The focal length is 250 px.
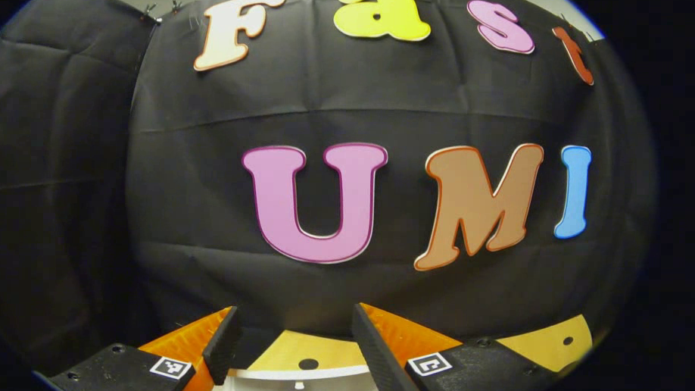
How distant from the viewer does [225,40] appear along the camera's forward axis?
17.43 inches

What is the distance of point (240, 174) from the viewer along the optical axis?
504mm

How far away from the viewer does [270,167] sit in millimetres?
490

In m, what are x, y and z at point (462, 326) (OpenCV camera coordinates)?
(0.370, 0.435, 0.555)

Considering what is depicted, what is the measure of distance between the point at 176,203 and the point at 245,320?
458 mm

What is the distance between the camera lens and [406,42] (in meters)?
0.425

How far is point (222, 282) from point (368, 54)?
75.7cm

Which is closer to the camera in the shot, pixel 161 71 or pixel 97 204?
pixel 97 204

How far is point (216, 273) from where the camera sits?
0.556 meters

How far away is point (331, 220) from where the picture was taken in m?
0.512

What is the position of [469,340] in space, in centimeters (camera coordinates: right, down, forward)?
(42.5, 51.1, 55.4)

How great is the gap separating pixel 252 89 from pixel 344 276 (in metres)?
0.539

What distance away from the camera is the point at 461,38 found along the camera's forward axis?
40.4cm

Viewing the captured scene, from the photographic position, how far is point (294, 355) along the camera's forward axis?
0.519m

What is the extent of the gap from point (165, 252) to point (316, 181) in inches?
20.34

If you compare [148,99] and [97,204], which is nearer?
[97,204]

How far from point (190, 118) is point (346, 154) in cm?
40.9

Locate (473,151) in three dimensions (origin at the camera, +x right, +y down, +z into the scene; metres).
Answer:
(0.255, -0.093, 0.423)

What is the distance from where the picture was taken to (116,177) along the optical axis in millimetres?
433

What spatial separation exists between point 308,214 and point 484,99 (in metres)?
0.491
